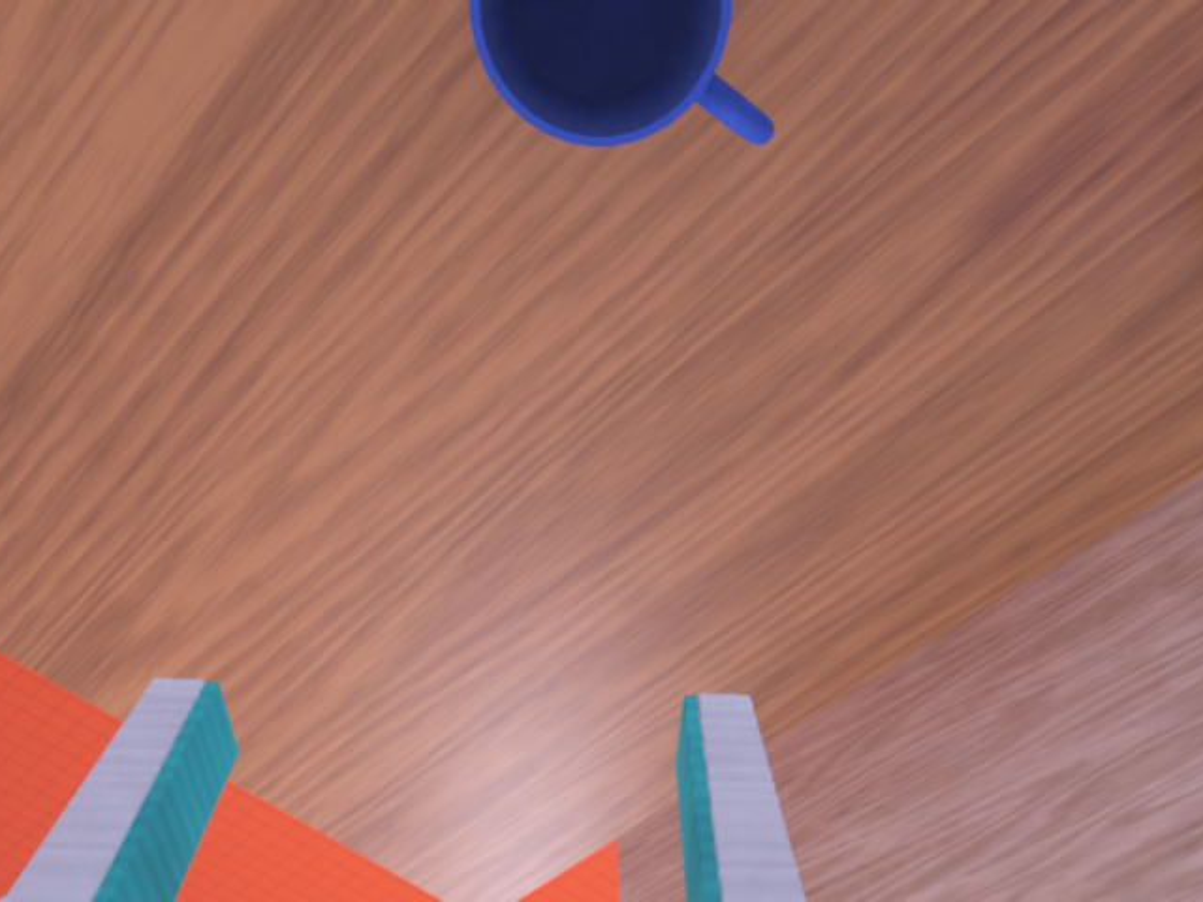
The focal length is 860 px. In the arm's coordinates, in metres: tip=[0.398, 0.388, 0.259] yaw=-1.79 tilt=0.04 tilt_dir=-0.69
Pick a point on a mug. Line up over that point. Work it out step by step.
Mug: pixel (611, 66)
Where the gripper would land: (545, 184)
Offset right in the picture ≈ 0.027 m
Offset up in the picture ≈ 0.048 m
Picture right, in the arm's axes = (cos(yaw), sin(yaw)) = (cos(-1.79), sin(-1.79)) = (-0.217, -0.976)
Picture up, in the arm's axes = (-sin(yaw), cos(yaw)) = (0.976, -0.217)
Move = offset right × picture right + offset up × picture up = 0.027 × (-0.217, -0.976) + 0.048 × (0.976, -0.217) = (0.041, -0.037) m
Target = tip + move = (0.398, 0.388) + (0.041, -0.037) = (0.439, 0.351) m
Length of the move = √(0.041² + (-0.037)²) = 0.055 m
Lined up already (within 0.02 m)? 0.055 ≥ 0.02, so no
